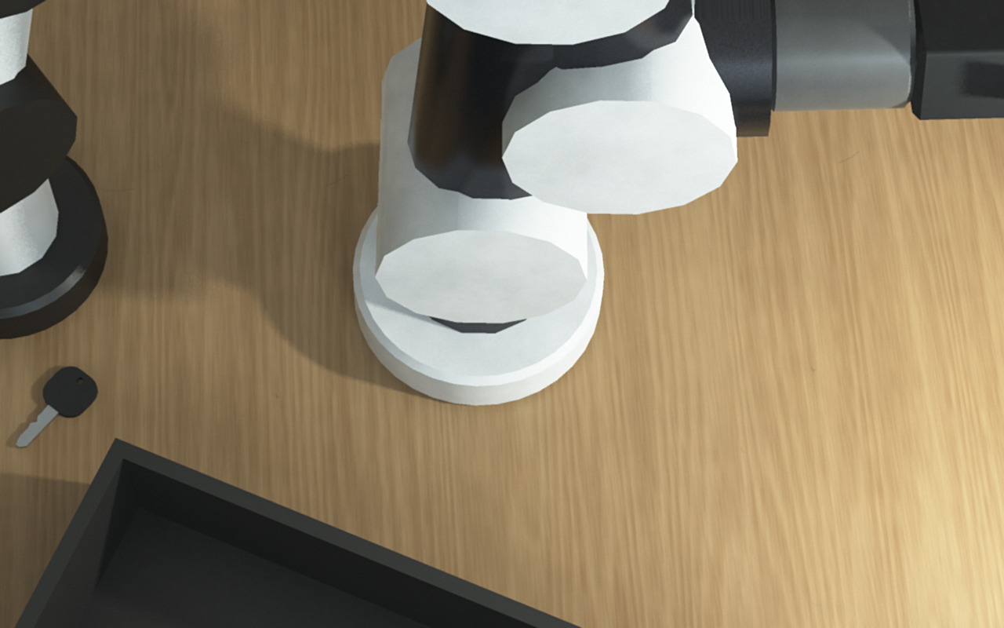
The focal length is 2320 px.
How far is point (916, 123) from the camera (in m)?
1.399
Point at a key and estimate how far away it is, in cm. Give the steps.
Location: (62, 400)
Edges: (17, 445), (87, 374)
Span in the image = √((87 − 17)² + (445 − 374)²) = 100 px
Actual span ≈ 5.6 cm
Depth = focal length × actual span / span in the image = 2320 × 5.6 / 100 = 129.9 cm
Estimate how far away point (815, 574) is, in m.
1.273
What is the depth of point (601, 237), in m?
1.359
